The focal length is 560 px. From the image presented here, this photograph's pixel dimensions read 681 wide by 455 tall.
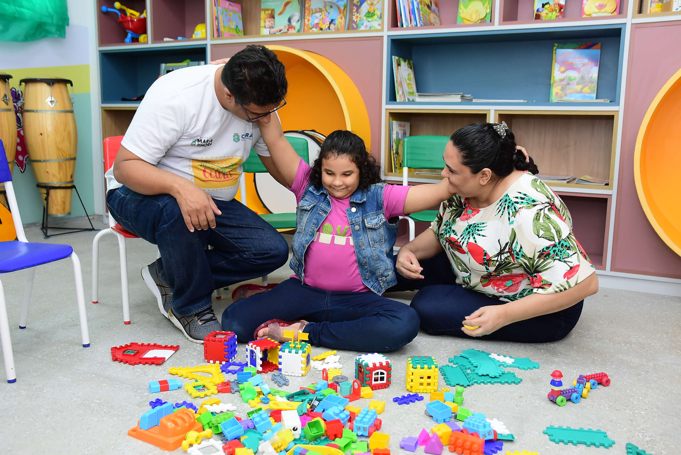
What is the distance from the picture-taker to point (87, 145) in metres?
3.92

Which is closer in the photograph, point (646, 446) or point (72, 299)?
point (646, 446)

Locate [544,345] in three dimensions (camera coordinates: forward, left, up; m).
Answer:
(1.84, -0.67, -0.39)

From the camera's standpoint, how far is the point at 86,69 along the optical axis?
3.82 m

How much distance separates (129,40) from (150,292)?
2.14 metres

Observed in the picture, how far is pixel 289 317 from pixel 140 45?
2531 millimetres

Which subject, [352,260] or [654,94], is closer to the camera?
[352,260]

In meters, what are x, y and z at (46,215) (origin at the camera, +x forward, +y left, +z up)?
(3.51, 1.83, 0.07)

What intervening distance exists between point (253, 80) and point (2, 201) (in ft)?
7.79

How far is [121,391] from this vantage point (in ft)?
4.88

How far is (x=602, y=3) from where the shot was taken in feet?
8.55

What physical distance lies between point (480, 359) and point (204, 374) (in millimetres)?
803

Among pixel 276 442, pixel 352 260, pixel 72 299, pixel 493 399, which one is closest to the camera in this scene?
pixel 276 442

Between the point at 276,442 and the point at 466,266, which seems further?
the point at 466,266

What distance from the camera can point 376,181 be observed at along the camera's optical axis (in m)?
1.86

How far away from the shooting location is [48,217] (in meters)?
3.61

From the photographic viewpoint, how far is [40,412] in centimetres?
138

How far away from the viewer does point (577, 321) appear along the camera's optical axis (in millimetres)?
1867

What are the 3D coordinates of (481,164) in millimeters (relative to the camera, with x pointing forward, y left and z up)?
(1637, -409, 183)

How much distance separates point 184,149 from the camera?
6.11ft

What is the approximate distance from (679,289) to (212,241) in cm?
199

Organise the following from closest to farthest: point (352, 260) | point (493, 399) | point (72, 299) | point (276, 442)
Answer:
point (276, 442) → point (493, 399) → point (352, 260) → point (72, 299)

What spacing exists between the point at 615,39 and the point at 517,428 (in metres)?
2.19
